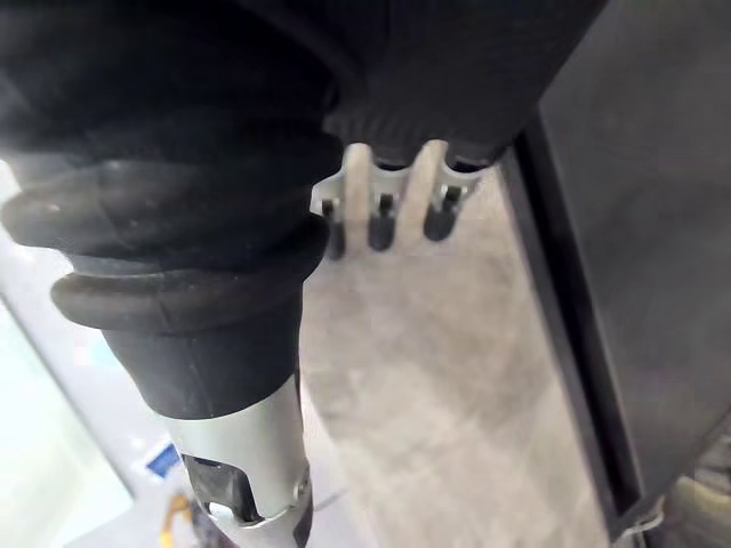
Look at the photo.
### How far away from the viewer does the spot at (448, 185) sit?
16.7 cm.

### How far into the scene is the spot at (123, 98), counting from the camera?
3.6 cm.

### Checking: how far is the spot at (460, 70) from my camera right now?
6.9 cm.

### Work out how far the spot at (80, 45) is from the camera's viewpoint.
3.2 cm.

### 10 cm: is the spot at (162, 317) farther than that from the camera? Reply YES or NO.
NO.

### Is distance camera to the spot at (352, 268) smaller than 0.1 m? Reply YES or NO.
NO.

